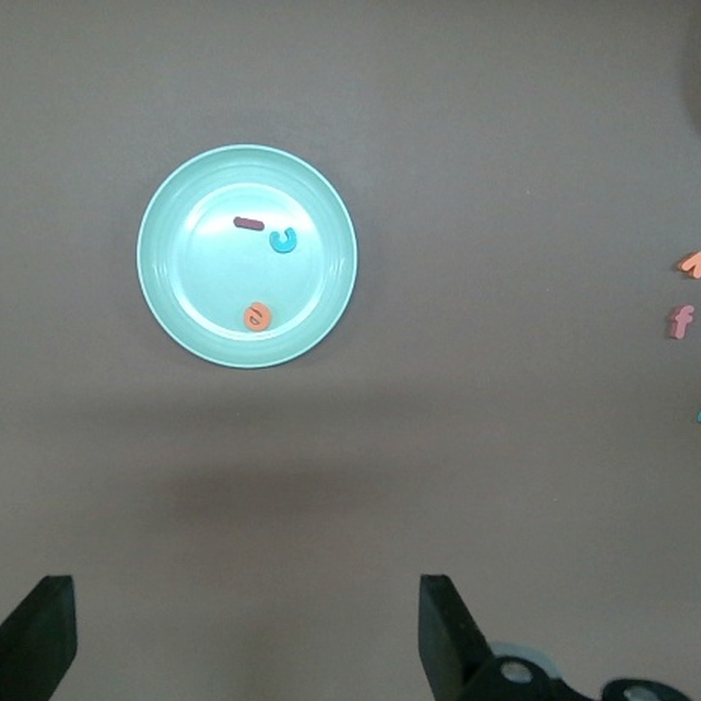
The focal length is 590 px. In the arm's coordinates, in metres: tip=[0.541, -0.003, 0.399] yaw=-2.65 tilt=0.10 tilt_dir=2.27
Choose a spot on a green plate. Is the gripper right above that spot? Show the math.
Green plate: pixel (209, 264)
Spot straight below the gripper: (265, 358)
Gap right in the picture ~ -0.050 m
Gap up in the picture ~ 0.087 m
Picture right, in the arm's axes = (cos(yaw), sin(yaw)) = (cos(-2.65), sin(-2.65)) = (-0.882, -0.472)
Picture up, in the arm's axes = (-sin(yaw), cos(yaw)) = (0.472, -0.882)
Move = gap right * picture right + gap up * picture up = -0.050 * (-0.882, -0.472) + 0.087 * (0.472, -0.882) = (0.085, -0.053) m
Goal = tip + move = (0.541, -0.003) + (0.085, -0.053) = (0.626, -0.056) m
Length of the move = sqrt(0.085**2 + (-0.053)**2) = 0.100 m
Lined up (within 0.02 m)? 0.100 >= 0.02, so no
